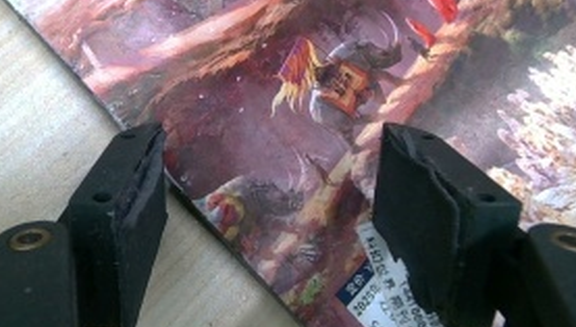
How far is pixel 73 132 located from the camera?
0.107m

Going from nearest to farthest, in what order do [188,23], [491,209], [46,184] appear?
[491,209] → [46,184] → [188,23]

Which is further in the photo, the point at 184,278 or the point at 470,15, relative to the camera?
the point at 470,15

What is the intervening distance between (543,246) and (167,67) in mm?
91

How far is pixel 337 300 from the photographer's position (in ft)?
0.355

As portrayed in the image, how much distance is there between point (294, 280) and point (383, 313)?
0.072ft

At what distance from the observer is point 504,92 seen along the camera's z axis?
13.5cm

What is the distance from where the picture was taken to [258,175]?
112 mm

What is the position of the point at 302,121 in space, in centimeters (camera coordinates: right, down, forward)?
(0.3, -1.1, 11.9)

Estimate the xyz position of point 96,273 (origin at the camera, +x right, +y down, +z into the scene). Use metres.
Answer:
(-0.029, 0.016, 0.065)

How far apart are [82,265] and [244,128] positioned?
59 mm

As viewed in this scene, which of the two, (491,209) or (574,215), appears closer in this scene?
(491,209)

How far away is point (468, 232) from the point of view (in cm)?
7.4

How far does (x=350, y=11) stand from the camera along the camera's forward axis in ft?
0.433

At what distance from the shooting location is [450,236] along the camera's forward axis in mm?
77

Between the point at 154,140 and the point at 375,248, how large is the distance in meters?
0.060

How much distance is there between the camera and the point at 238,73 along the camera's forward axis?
119 mm
